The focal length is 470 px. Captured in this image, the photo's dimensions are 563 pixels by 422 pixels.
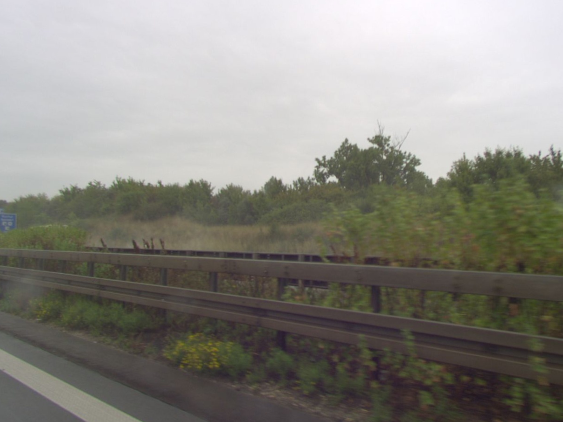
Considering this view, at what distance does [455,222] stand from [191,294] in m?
24.6

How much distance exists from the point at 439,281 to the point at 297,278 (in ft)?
5.27

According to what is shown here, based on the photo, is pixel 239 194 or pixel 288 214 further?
pixel 239 194

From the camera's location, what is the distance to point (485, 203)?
33.8 metres

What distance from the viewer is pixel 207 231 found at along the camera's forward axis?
56.4 metres

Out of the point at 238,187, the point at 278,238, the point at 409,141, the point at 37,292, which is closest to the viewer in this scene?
the point at 409,141

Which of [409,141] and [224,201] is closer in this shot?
[409,141]

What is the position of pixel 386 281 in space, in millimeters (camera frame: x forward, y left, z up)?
(4282, -987, -644)

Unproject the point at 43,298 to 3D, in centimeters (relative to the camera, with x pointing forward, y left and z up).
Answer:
(1096, 542, -194)

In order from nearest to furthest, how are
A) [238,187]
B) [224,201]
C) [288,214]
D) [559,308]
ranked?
[559,308], [288,214], [224,201], [238,187]

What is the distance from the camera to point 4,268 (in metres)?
12.9

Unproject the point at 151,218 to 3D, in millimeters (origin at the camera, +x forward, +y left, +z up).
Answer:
(70787, 19223, -1155)

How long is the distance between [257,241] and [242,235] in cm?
375

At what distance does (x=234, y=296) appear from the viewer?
11.0 m

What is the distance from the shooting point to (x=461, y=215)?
3535cm

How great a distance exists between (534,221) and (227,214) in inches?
1809

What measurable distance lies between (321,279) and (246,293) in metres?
5.07

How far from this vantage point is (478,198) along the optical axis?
35623 mm

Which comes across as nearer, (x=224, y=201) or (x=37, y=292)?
(x=37, y=292)

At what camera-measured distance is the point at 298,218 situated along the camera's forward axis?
51.7 metres

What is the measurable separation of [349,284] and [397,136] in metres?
1.46

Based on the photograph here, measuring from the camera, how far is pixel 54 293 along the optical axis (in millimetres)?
9774

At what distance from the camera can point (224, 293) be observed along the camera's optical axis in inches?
379
